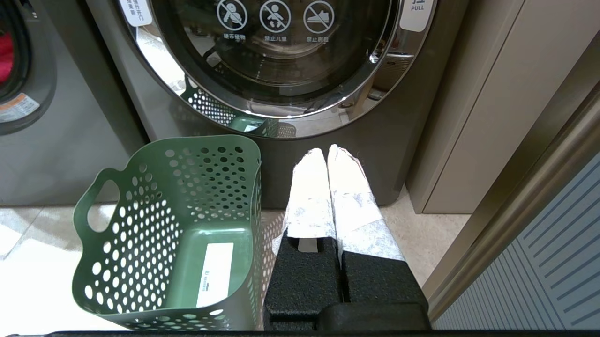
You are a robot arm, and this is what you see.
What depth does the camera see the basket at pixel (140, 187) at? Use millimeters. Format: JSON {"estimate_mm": 641}
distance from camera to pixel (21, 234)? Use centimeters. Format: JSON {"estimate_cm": 84.1}
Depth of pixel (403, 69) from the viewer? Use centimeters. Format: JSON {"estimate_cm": 56.9}
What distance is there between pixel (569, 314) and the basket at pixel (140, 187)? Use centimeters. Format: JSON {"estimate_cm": 70.1}
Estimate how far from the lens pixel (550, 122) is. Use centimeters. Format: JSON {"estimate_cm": 29.5}
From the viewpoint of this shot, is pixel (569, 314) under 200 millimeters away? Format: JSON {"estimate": false}
